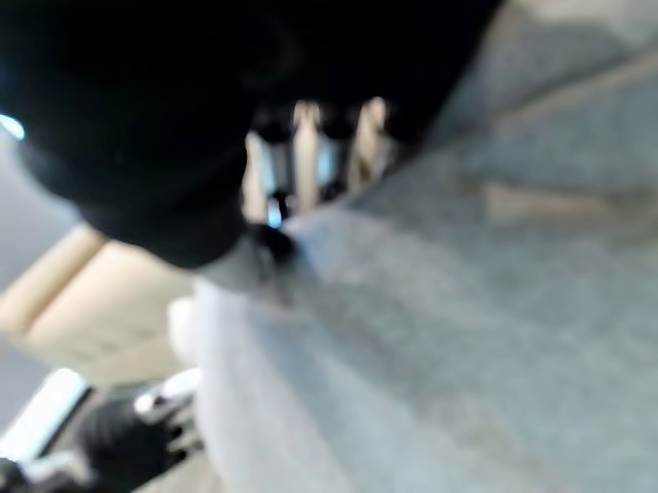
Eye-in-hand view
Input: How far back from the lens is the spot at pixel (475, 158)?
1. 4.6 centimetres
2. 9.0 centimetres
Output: 2
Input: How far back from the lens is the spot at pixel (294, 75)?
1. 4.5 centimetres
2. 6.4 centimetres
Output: 2
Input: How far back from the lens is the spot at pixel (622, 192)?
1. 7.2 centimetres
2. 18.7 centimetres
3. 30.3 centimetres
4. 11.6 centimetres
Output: 1
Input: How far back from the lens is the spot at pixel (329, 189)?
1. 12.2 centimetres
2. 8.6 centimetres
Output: 1
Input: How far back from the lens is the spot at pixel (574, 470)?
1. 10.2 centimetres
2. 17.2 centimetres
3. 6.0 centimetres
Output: 3
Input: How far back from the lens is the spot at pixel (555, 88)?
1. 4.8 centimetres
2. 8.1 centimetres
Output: 2
